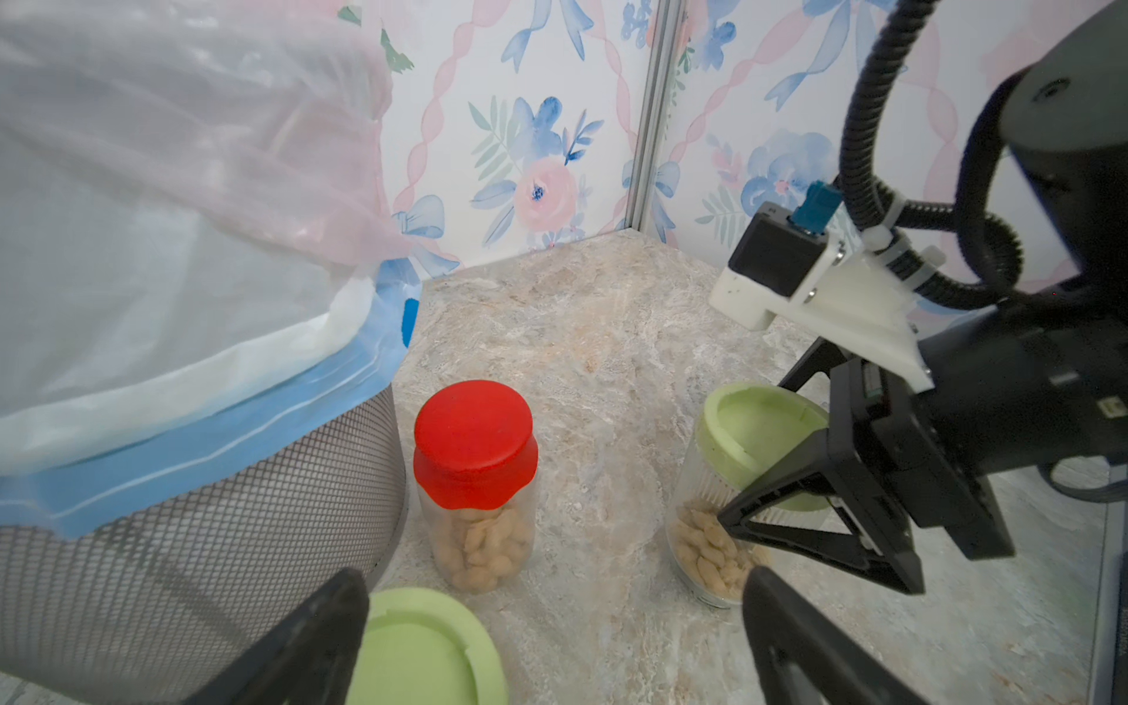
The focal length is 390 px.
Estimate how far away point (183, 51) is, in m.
0.08
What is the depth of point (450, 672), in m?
0.13
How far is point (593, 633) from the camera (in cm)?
25.9
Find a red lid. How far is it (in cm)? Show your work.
Position in the image: (476, 444)
Endpoints: (475, 380), (475, 508)
Size in the image = 508 - 380 = 128 px
Physical size ≈ 6.9 cm
Distance from the camera = focal length * physical size / size in the image = 390 * 6.9 / 128 = 21.0 cm
